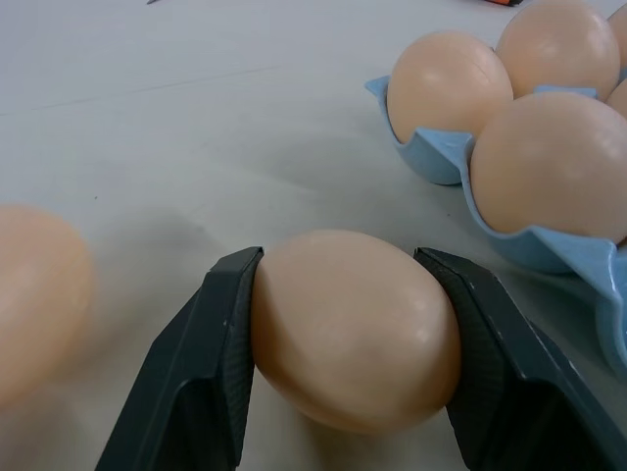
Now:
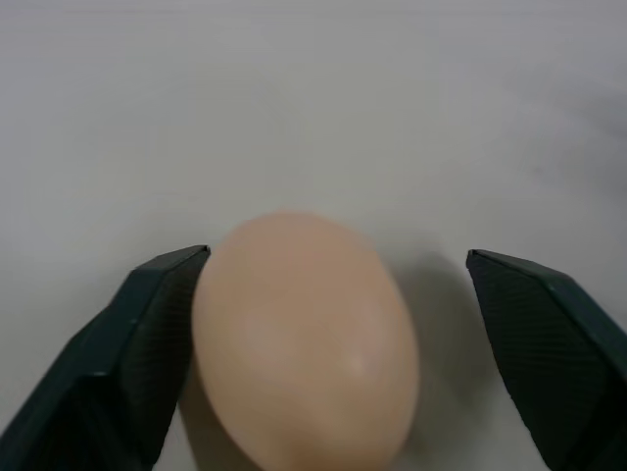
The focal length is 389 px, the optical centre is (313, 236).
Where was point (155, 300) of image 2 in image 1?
on the gripper
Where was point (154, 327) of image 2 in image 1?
on the gripper
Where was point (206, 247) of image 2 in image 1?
on the gripper
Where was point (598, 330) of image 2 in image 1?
on the gripper
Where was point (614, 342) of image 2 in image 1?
on the gripper
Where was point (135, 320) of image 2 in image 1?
on the gripper
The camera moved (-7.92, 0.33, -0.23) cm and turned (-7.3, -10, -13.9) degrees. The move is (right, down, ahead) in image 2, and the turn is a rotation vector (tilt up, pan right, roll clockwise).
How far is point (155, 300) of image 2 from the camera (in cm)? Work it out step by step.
Match in image 1: it moves with the camera, so can't triangulate
Depth by eye ≈ 6.6 cm
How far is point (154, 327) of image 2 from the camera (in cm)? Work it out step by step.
Match in image 1: it moves with the camera, so can't triangulate
Depth by eye ≈ 6.6 cm
